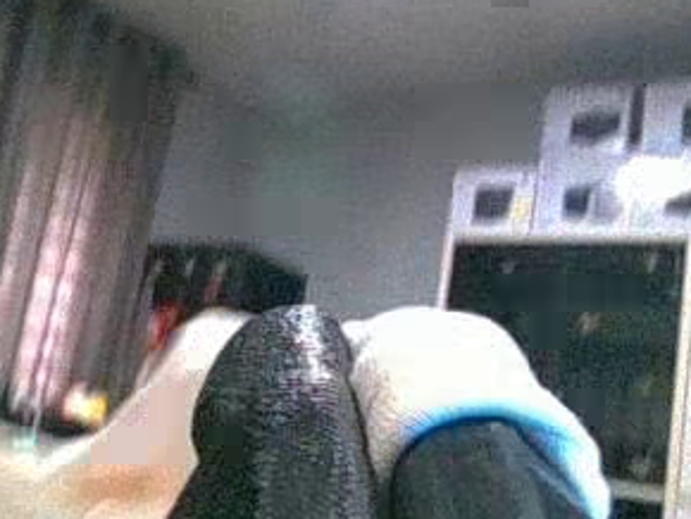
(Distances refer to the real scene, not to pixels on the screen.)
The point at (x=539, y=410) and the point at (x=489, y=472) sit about 10 mm from each other.
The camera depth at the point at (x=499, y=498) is 67 mm.
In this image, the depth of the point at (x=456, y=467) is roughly 71 mm.
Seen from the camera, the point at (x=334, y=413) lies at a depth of 74 mm.
